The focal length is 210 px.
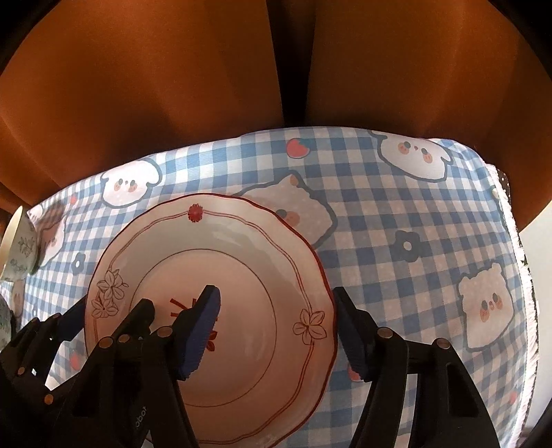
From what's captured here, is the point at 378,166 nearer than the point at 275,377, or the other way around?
the point at 275,377

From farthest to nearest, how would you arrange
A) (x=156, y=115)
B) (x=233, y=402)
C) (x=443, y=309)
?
(x=156, y=115) > (x=443, y=309) > (x=233, y=402)

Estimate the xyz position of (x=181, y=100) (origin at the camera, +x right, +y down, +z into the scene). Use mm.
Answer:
(-91, -134, 162)

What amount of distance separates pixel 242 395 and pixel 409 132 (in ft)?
1.036

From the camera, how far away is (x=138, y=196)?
0.199 m

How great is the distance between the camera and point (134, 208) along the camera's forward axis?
191 mm

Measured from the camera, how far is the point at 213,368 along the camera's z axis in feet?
0.369

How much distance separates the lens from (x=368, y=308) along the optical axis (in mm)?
132

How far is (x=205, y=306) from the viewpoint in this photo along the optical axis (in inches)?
3.49

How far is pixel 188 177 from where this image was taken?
20.0cm

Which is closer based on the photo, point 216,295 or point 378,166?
point 216,295

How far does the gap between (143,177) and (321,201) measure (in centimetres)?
19.9

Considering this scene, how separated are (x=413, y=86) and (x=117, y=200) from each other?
1.192 ft

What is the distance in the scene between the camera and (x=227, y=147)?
197mm

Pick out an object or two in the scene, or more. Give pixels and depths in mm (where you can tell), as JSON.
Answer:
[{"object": "bowl", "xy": [21, 241]}, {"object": "plate", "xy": [220, 241], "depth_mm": 140}]

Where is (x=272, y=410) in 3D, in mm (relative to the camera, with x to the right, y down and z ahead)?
(-1, 90, 83)

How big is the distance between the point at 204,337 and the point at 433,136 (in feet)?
1.088

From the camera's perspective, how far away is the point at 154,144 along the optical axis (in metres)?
0.211
